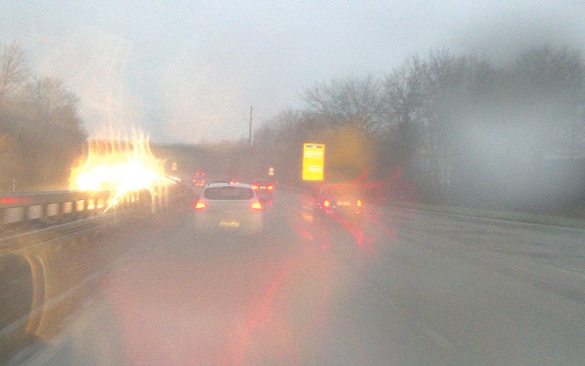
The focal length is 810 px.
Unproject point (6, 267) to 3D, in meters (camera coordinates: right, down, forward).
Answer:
(-4.15, 1.16, 11.70)

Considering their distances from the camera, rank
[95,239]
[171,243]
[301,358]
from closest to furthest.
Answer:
[301,358]
[171,243]
[95,239]

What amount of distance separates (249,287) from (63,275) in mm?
6805

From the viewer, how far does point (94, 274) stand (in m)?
12.8

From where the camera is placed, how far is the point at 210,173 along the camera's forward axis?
1849 centimetres

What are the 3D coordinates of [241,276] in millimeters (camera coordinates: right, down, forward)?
(-1162, 2037, 18521)

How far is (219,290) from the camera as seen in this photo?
1844 centimetres

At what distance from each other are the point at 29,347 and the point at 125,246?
33.3ft

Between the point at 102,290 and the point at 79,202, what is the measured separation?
6.01 m

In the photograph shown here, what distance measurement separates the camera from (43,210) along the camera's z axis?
14.2 meters

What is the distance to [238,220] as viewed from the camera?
18.5 metres

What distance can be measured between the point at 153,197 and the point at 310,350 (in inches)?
1029

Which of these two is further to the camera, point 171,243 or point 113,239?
point 113,239

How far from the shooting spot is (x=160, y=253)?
1819 centimetres

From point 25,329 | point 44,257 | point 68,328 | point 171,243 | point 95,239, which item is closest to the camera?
point 25,329

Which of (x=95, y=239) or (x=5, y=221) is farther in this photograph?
(x=95, y=239)

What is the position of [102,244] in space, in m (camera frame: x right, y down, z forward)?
(-4.38, 1.34, 18.61)

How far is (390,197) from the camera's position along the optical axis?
28.9m

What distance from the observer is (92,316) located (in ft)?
30.2

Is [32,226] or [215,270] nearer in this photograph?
[32,226]

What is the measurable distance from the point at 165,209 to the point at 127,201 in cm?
699

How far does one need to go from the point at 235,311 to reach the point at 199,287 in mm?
975

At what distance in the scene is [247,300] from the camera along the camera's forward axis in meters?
18.5
